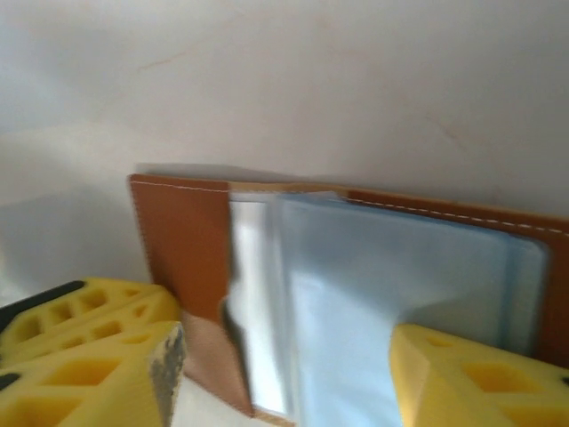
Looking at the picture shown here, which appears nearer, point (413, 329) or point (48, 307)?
point (413, 329)

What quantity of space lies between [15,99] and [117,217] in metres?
0.10

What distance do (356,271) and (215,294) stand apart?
6.6 cm

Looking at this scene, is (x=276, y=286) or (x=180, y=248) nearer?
(x=276, y=286)

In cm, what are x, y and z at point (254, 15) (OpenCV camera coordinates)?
(-0.8, -5.9, 10.3)

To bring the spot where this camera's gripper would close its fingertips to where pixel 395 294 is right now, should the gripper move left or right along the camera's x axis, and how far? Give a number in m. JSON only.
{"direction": "right", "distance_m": 0.028}

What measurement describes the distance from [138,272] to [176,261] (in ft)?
0.13

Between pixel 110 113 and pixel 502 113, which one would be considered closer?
pixel 502 113

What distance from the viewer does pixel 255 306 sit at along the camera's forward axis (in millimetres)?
130

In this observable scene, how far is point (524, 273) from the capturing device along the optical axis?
75mm

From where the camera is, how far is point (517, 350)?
3.15 inches

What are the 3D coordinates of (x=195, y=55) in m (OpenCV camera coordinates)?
(-0.030, -0.054, 0.119)

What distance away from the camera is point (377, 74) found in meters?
0.09

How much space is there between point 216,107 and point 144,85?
0.04m

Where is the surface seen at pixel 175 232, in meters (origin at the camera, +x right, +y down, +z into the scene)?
(-0.044, 0.008, 0.144)

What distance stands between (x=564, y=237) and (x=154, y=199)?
0.442 feet

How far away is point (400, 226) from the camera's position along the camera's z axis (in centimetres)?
8.7

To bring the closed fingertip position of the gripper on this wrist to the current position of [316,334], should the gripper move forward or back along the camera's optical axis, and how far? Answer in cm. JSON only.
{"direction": "forward", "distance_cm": 2.1}

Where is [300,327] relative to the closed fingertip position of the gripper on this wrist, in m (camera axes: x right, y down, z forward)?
(0.005, 0.005, 0.025)

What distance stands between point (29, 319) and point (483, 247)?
0.529 feet

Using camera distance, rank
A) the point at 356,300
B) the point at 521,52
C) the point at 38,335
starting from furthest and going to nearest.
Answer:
the point at 38,335 → the point at 356,300 → the point at 521,52

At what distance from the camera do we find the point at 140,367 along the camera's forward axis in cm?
6.8

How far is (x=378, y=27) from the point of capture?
0.09 meters

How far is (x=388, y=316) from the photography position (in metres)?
0.10

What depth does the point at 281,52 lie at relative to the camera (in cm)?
10.2

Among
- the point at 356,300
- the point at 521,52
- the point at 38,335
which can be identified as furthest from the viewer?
the point at 38,335

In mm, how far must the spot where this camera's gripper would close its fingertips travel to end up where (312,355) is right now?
31
